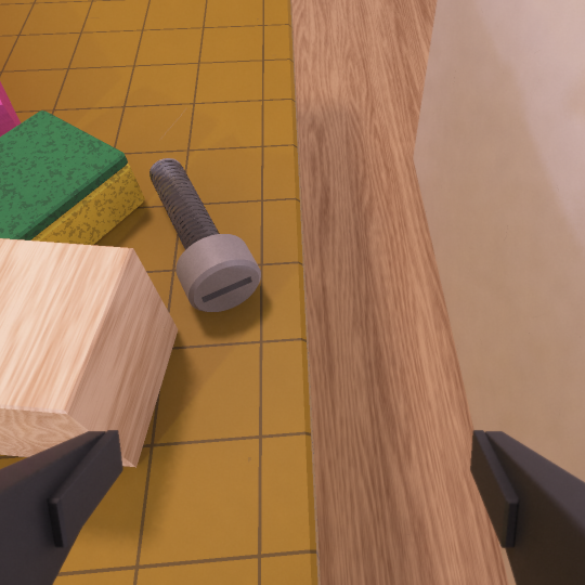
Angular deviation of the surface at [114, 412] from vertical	0 deg
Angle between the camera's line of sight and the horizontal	56 deg
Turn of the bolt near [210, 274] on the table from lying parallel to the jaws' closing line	61 deg
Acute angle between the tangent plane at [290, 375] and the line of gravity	90 deg
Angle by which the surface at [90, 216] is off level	90 deg
